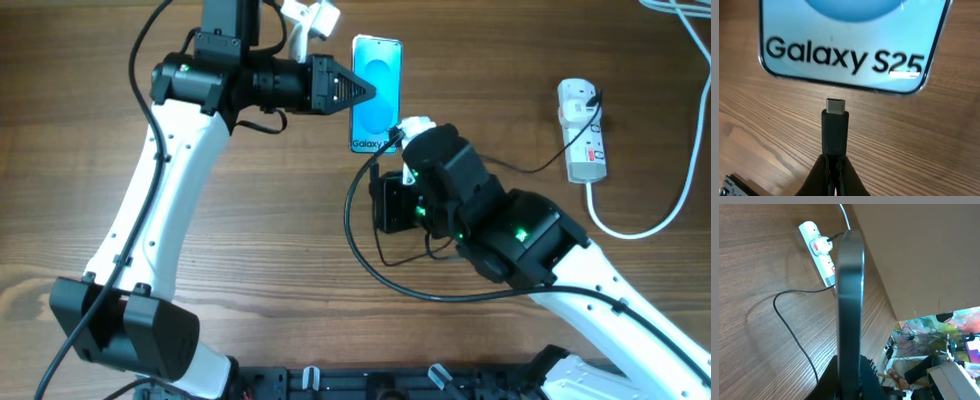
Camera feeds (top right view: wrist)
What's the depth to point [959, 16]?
Close to 0.326 metres.
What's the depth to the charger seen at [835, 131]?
Close to 0.084 metres.
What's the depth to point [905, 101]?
Close to 0.330 metres.
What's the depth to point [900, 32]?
Close to 0.065 metres.
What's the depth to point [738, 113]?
Close to 0.493 metres.
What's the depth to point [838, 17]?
Close to 0.065 metres.
